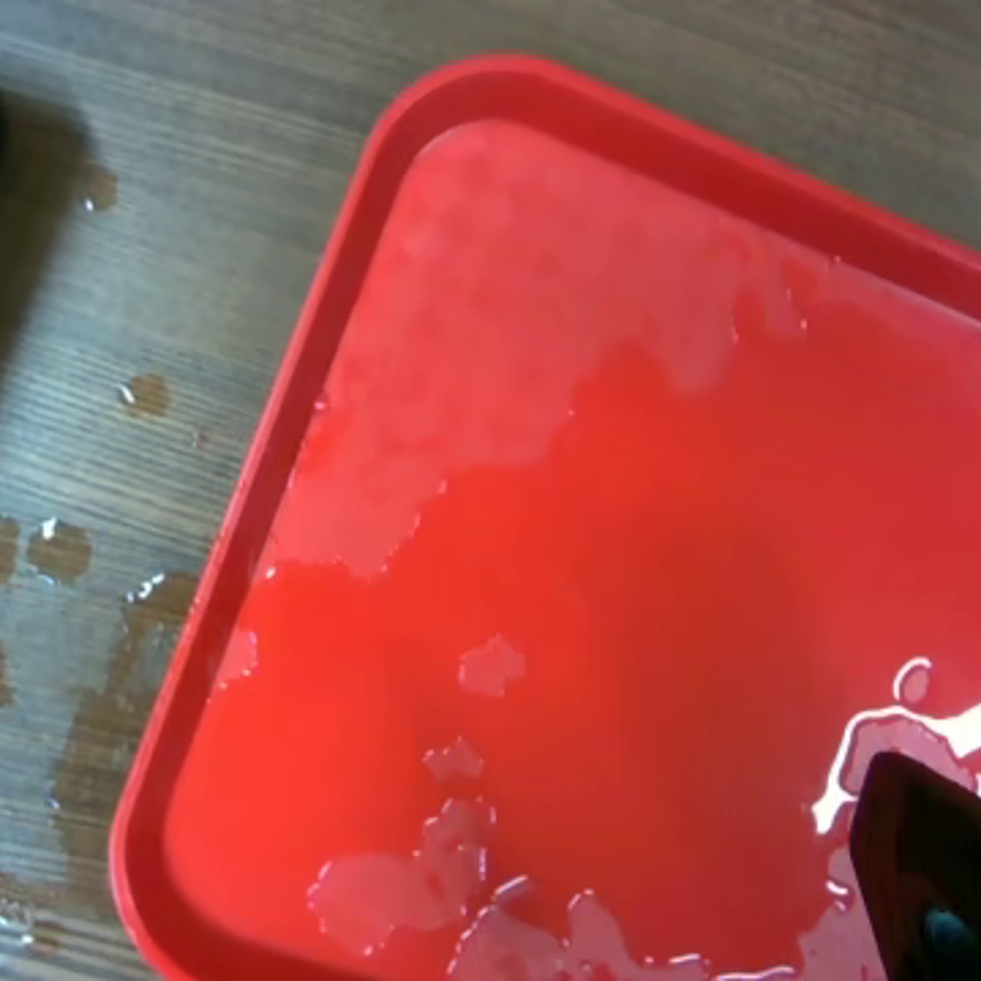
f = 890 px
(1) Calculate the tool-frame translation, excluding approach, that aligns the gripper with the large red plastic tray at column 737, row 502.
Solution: 10.6 cm to the right, 5.9 cm down
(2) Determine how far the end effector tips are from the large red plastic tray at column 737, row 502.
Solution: roughly 22.6 cm
